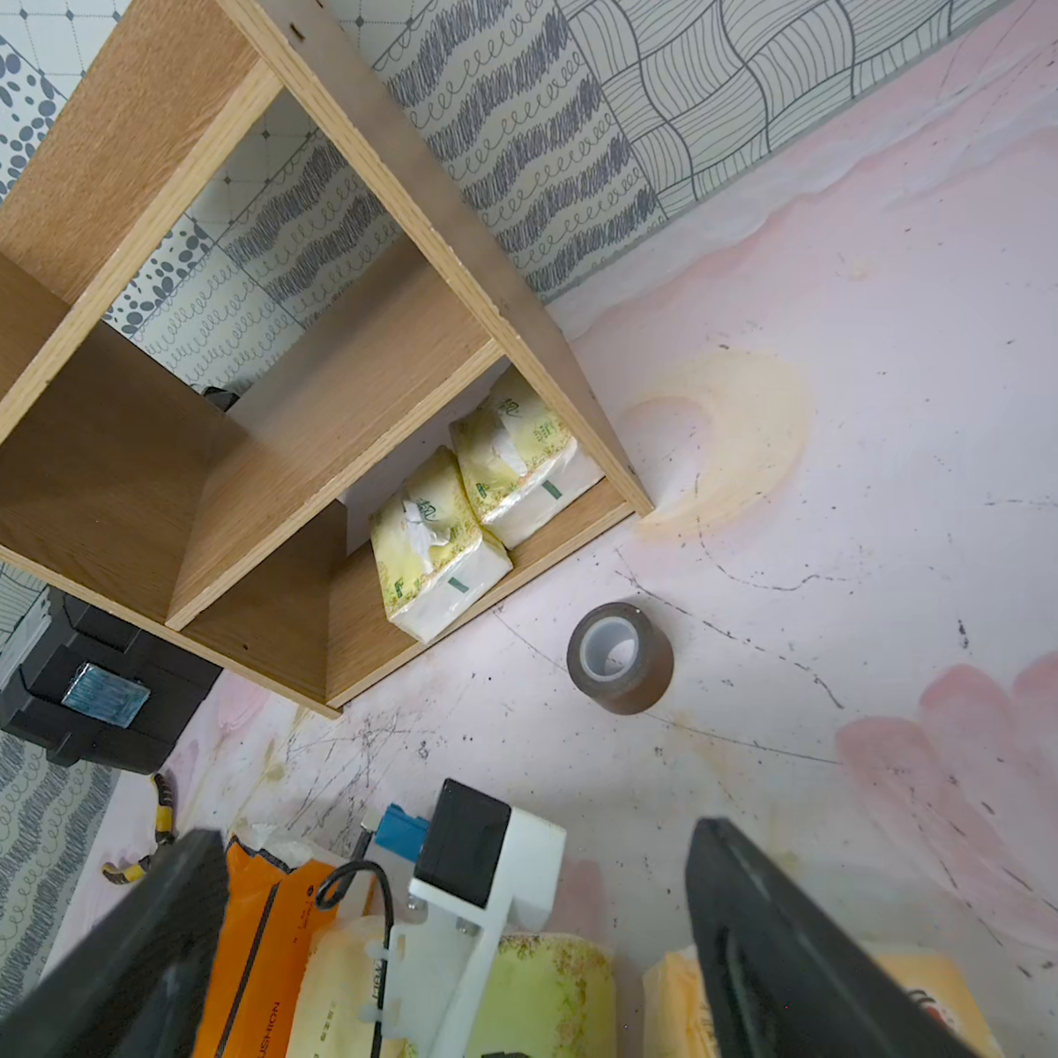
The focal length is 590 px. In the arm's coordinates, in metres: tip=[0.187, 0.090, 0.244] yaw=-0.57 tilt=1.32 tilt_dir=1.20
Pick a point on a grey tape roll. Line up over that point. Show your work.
Grey tape roll: pixel (621, 666)
Where the gripper would land: (849, 1032)
Error right in the picture ≈ -0.049 m
Error up in the picture ≈ 0.155 m
Picture right, in the arm's axes = (cos(yaw), sin(yaw)) = (cos(-0.57), sin(-0.57)) = (0.842, -0.540)
Picture up, in the arm's axes = (-sin(yaw), cos(yaw)) = (0.540, 0.842)
Move = error right × picture right + error up × picture up = -0.049 × (0.842, -0.540) + 0.155 × (0.540, 0.842) = (0.042, 0.157) m
Target = tip + move = (0.187, 0.090) + (0.042, 0.157) = (0.229, 0.247) m
Distance to move = √(0.042² + 0.157²) = 0.163 m
Lined up before moving (within 0.02 m)? 0.163 ≥ 0.02, so no
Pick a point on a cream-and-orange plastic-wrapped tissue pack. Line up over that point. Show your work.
Cream-and-orange plastic-wrapped tissue pack: pixel (526, 468)
Where the gripper would land: (849, 1032)
Error right in the picture ≈ -0.066 m
Error up in the picture ≈ 0.287 m
Picture right, in the arm's axes = (cos(yaw), sin(yaw)) = (cos(-0.57), sin(-0.57)) = (0.842, -0.540)
Picture up, in the arm's axes = (-sin(yaw), cos(yaw)) = (0.540, 0.842)
Move = error right × picture right + error up × picture up = -0.066 × (0.842, -0.540) + 0.287 × (0.540, 0.842) = (0.099, 0.277) m
Target = tip + move = (0.187, 0.090) + (0.099, 0.277) = (0.286, 0.367) m
Distance to move = √(0.099² + 0.277²) = 0.294 m
Lined up before moving (within 0.02 m)? 0.294 ≥ 0.02, so no
